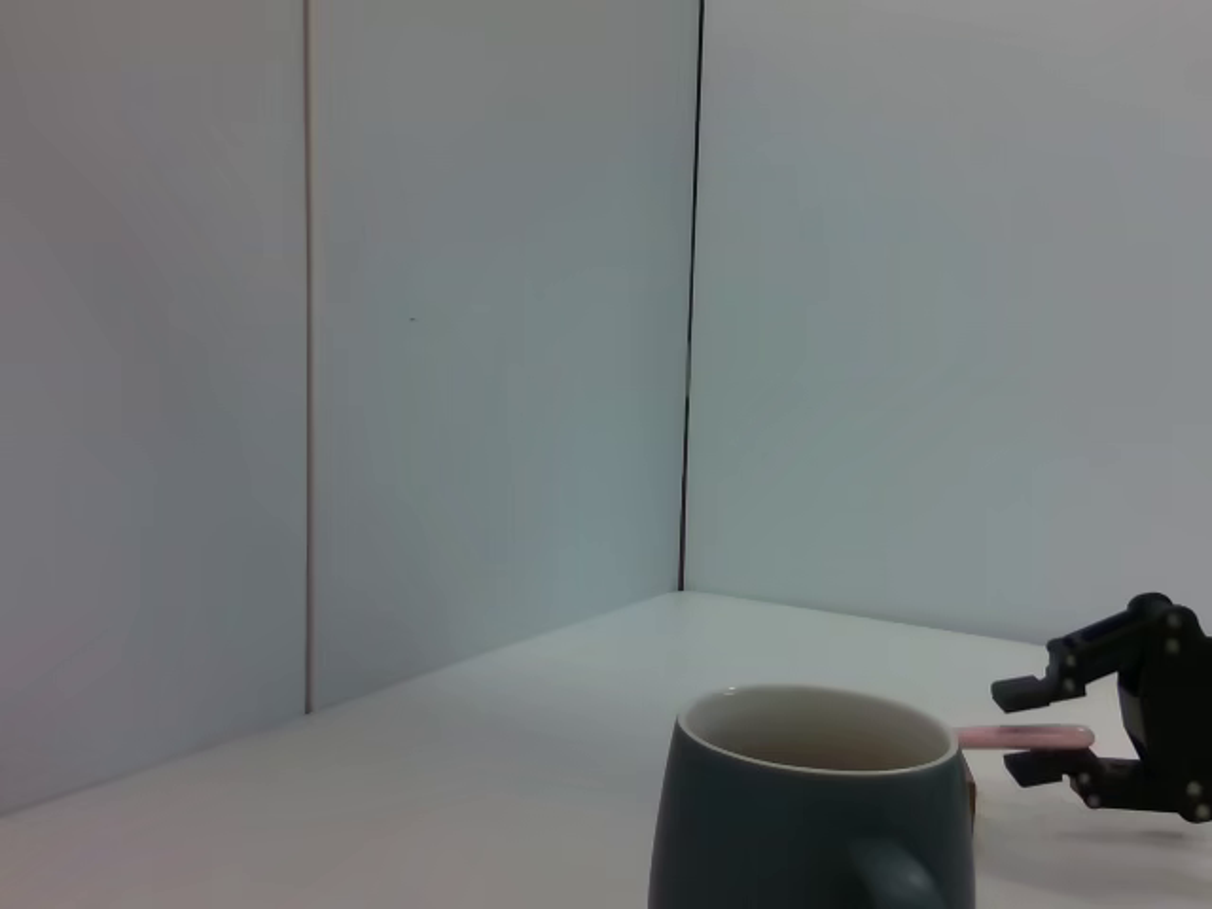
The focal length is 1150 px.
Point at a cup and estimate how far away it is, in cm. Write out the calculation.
Pixel: (809, 796)
Opposite edges: (663, 797), (966, 797)
Size in pixels = 966 − 663 = 303 px
True size ≈ 8.2 cm
Distance = focal length × true size ÷ size in pixels = 1150 × 8.2 ÷ 303 = 31.1 cm
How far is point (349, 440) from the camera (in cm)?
61.8
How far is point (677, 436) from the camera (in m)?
0.925
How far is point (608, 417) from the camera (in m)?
0.837
